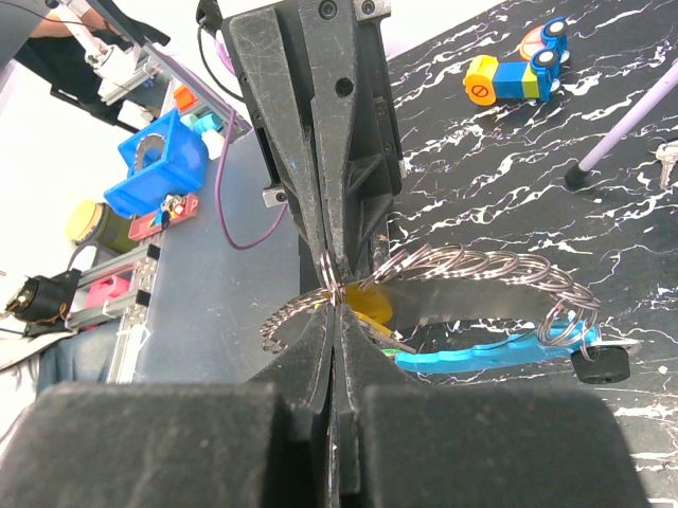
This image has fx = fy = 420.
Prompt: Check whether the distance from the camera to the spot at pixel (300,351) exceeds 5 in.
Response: No

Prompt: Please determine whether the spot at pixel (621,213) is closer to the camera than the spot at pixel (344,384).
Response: No

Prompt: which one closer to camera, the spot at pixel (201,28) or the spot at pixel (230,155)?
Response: The spot at pixel (201,28)

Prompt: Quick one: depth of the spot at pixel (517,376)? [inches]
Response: 17.1 in

